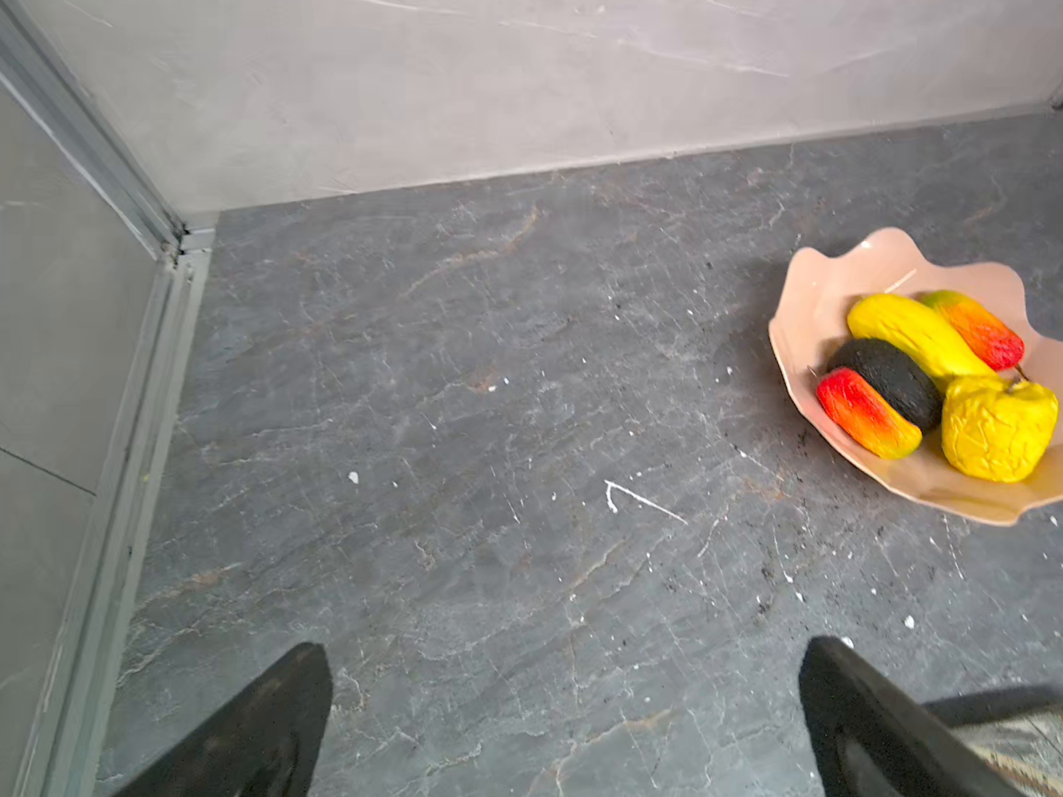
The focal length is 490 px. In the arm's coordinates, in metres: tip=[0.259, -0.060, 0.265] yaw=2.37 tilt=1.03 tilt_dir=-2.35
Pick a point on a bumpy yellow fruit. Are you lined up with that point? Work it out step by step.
Bumpy yellow fruit: pixel (996, 420)
Spot straight below the gripper: (559, 715)
Offset right in the image ≈ 0.316 m
Offset up in the image ≈ 0.165 m
Image right, in the arm's axes = (cos(yaw), sin(yaw)) = (cos(2.37), sin(2.37)) = (-0.717, 0.697)
Image up, in the arm's axes = (-sin(yaw), cos(yaw)) = (-0.697, -0.717)
Move = offset right × image right + offset up × image up = 0.316 × (-0.717, 0.697) + 0.165 × (-0.697, -0.717) = (-0.342, 0.102) m
Target = tip + move = (0.259, -0.060) + (-0.342, 0.102) = (-0.083, 0.042) m
Length of the move = √((-0.342)² + 0.102²) = 0.357 m
Lined up (within 0.02 m)? 0.357 ≥ 0.02, so no
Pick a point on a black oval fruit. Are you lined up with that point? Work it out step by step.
Black oval fruit: pixel (870, 356)
Spot straight below the gripper: (559, 715)
Offset right in the image ≈ 0.253 m
Offset up in the image ≈ 0.229 m
Image right, in the arm's axes = (cos(yaw), sin(yaw)) = (cos(2.37), sin(2.37)) = (-0.717, 0.697)
Image up, in the arm's axes = (-sin(yaw), cos(yaw)) = (-0.697, -0.717)
Move = offset right × image right + offset up × image up = 0.253 × (-0.717, 0.697) + 0.229 × (-0.697, -0.717) = (-0.341, 0.012) m
Target = tip + move = (0.259, -0.060) + (-0.341, 0.012) = (-0.082, -0.048) m
Length of the move = √((-0.341)² + 0.012²) = 0.341 m
Lined up (within 0.02 m)? 0.341 ≥ 0.02, so no
